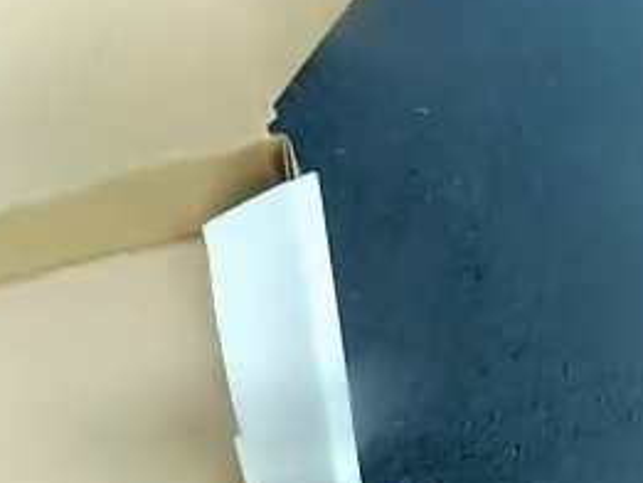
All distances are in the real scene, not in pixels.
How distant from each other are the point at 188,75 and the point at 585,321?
116 millimetres

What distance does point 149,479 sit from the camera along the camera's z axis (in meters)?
0.12

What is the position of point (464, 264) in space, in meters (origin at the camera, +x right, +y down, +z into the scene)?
(0.034, 0.005, 0.120)

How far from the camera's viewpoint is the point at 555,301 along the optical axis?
118 millimetres

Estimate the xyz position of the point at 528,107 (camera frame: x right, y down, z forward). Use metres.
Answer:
(0.052, -0.035, 0.122)

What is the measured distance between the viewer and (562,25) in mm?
123

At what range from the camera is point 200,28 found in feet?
0.40

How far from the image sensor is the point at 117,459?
118 millimetres

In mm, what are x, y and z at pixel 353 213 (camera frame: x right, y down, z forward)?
(7, -7, 121)

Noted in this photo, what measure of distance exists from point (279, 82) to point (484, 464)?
0.11 m

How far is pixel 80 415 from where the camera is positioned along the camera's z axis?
118 mm

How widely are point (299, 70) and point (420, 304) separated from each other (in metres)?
0.06

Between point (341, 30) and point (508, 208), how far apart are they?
60 millimetres

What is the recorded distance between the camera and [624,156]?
12.0 cm

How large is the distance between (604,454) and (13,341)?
0.532ft

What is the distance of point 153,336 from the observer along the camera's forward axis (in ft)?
0.39

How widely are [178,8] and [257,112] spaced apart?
3.8 cm

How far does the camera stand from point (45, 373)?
0.391 ft
